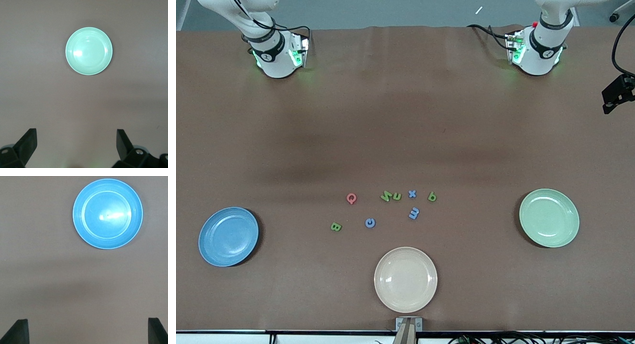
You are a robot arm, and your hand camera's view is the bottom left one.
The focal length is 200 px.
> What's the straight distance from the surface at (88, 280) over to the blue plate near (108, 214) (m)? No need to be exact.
The estimated distance from the blue plate near (108, 214) to the surface at (88, 280) is 0.20 meters.
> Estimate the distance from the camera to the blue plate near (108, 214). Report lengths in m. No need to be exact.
Looking through the camera, the blue plate near (108, 214) is about 0.58 meters away.
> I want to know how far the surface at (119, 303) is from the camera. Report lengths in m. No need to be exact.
Measured from the camera, the surface at (119, 303) is 0.62 meters away.
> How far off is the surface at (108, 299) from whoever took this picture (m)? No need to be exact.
The surface at (108, 299) lies at roughly 0.62 meters from the camera.
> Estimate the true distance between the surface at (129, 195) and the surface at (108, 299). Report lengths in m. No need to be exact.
The Euclidean distance from the surface at (129, 195) to the surface at (108, 299) measures 0.31 meters.
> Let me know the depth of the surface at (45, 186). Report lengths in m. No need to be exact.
Looking through the camera, the surface at (45, 186) is about 0.59 meters away.
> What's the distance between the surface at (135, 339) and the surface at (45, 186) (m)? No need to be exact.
The actual distance between the surface at (135, 339) and the surface at (45, 186) is close to 0.54 meters.
